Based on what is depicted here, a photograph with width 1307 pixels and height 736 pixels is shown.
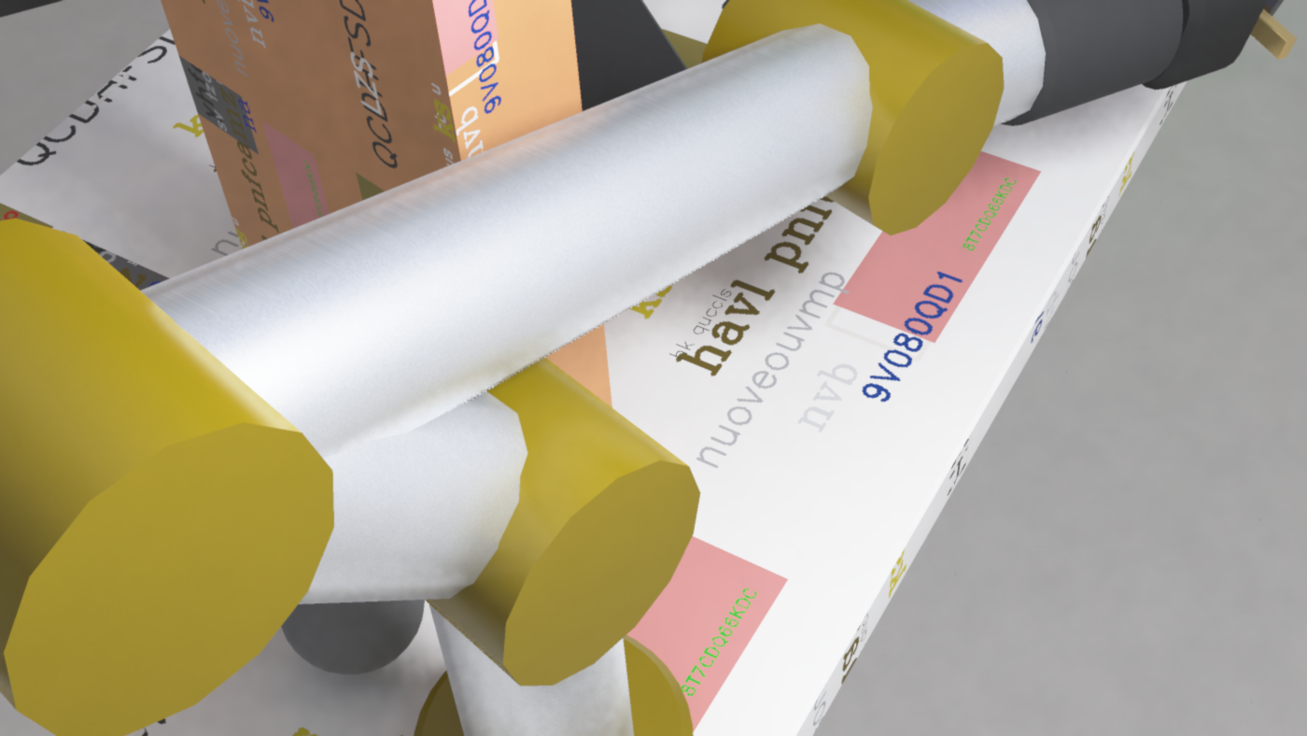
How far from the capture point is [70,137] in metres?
0.894

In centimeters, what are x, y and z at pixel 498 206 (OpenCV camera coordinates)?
(-4.1, -4.2, 45.0)

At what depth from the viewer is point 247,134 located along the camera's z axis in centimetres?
67.9

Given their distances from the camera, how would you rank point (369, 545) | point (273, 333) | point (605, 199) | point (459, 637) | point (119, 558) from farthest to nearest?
point (459, 637)
point (605, 199)
point (369, 545)
point (273, 333)
point (119, 558)

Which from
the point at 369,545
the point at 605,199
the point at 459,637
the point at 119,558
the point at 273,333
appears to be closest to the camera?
the point at 119,558

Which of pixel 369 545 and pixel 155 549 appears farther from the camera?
pixel 369 545

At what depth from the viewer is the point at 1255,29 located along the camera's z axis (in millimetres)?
707

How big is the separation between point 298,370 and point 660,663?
0.947ft

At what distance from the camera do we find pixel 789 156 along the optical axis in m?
0.552

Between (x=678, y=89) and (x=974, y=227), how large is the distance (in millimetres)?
321

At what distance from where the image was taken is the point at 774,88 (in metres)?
0.559

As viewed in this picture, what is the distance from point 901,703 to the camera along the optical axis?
151.7 cm

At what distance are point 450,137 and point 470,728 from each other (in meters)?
0.197

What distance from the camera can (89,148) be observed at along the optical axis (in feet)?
2.915

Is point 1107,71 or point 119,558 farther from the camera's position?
point 1107,71

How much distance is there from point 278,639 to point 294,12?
25.5cm

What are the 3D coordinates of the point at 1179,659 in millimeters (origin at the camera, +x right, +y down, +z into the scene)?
(471, 261, 1533)

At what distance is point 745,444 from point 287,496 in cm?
40.3

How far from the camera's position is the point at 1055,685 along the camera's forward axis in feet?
4.994

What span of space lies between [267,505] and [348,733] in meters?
0.329

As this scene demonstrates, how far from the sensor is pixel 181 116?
35.48 inches

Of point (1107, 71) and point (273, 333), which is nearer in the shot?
point (273, 333)

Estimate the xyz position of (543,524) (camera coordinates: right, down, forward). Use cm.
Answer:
(-2.9, 4.1, 45.4)
